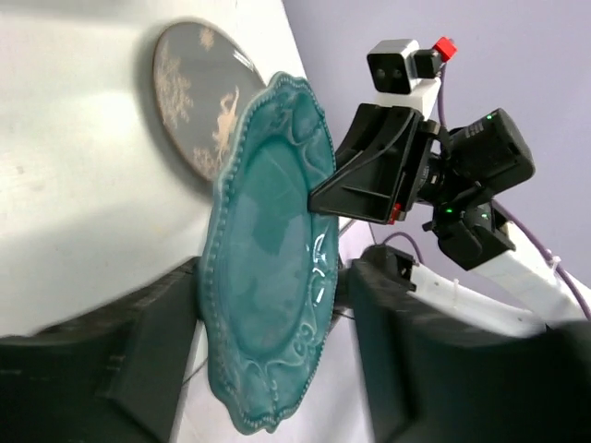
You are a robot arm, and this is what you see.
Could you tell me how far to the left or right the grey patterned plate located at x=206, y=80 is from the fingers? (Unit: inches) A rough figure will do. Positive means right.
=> -4
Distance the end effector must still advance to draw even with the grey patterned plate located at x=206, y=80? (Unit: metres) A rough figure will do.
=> 0.33
